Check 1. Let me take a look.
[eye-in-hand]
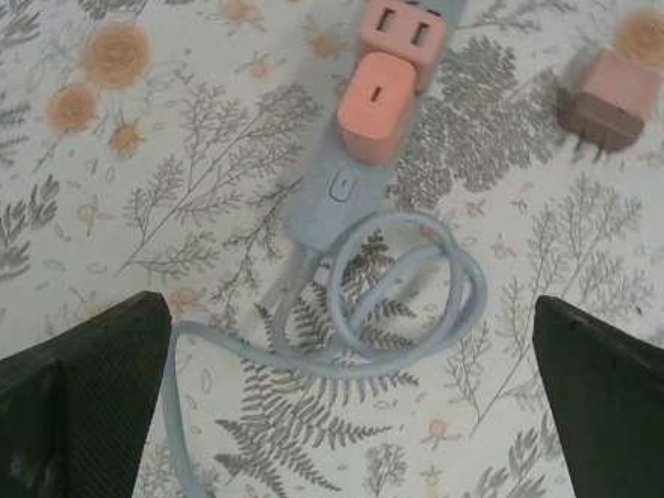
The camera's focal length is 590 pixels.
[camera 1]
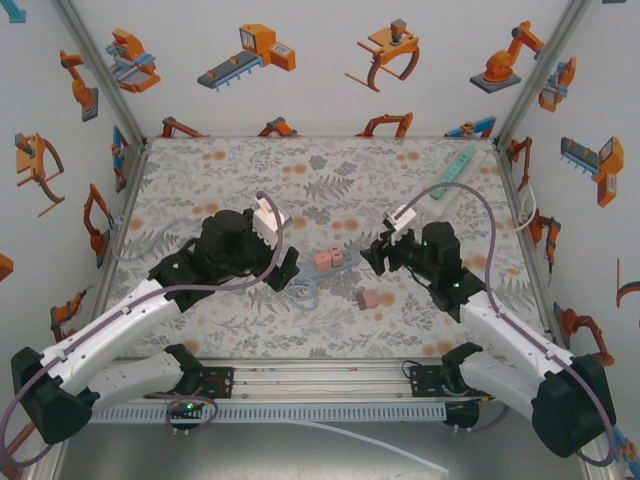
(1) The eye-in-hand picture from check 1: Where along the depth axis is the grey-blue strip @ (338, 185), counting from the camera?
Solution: Roughly 31.8 cm.
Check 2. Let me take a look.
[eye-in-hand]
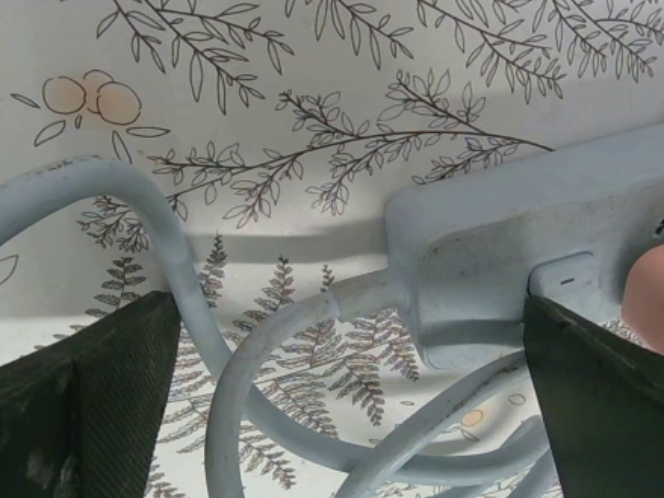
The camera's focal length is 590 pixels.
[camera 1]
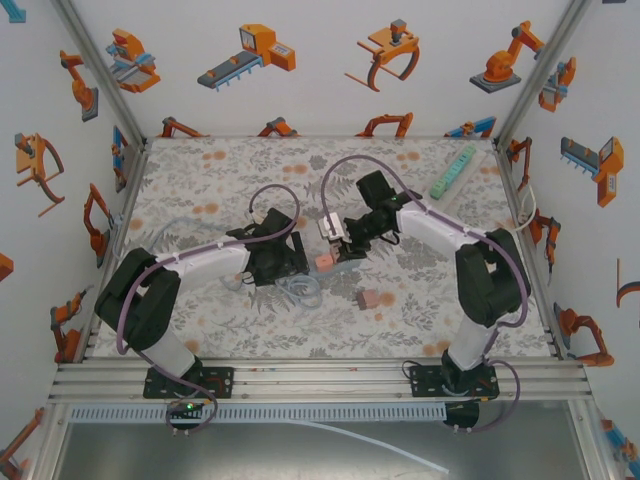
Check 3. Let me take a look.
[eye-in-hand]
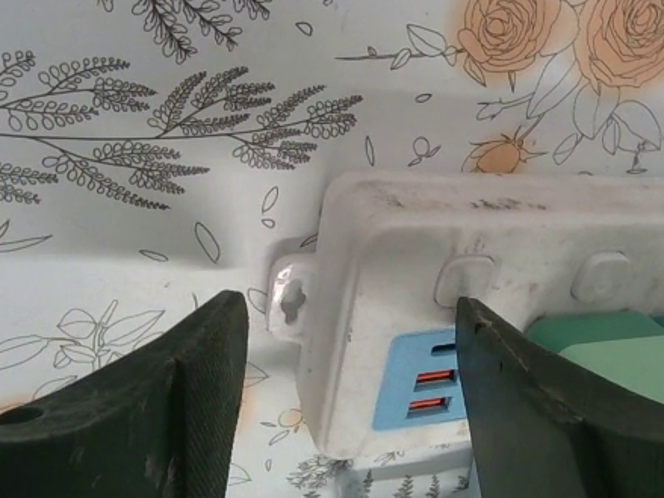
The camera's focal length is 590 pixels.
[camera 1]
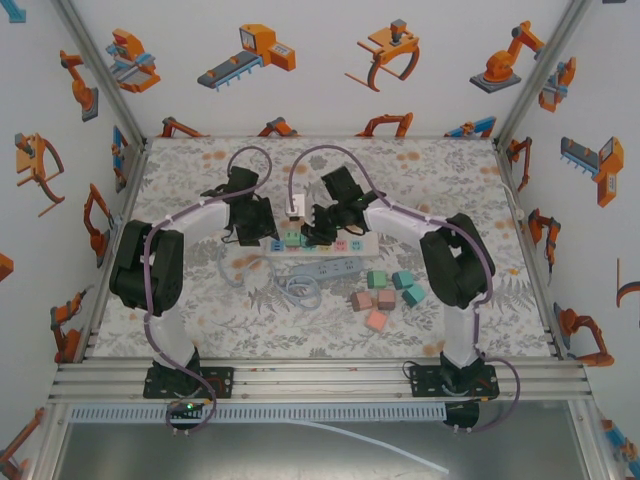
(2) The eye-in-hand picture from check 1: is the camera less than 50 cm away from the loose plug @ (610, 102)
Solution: yes
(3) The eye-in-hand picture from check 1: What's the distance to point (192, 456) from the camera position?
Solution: Approximately 33.2 cm.
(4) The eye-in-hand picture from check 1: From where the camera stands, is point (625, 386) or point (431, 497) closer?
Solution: Closer: point (625, 386)
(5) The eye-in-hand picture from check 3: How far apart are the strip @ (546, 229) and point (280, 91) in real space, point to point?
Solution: I'd say 7.3 cm.
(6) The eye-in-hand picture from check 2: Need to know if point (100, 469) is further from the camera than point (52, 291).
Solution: no
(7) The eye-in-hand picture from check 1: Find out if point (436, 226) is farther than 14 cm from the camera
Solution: yes
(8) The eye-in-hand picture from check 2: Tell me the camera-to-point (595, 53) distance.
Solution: Close to 14.9 cm.
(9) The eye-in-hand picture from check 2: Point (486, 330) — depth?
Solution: 14.9 cm from the camera.
